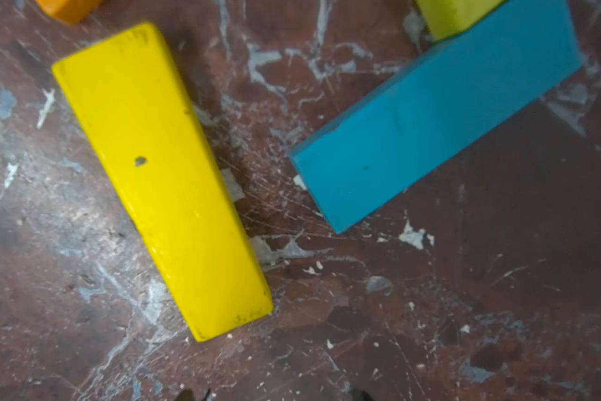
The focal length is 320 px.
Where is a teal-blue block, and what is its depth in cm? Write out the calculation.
Pixel: (493, 67)
Edges: (417, 59), (473, 140)
Size in pixels = sqrt((473 - 417)^2 + (140 - 59)^2) = 98 px
Actual size: about 3.1 cm
Distance = focal length * actual size / size in pixels = 320 * 3.1 / 98 = 10.1 cm
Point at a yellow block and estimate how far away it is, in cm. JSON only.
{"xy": [120, 80], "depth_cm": 8.6}
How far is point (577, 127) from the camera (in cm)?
11.9
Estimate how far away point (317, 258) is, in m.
0.124
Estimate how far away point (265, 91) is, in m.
0.105
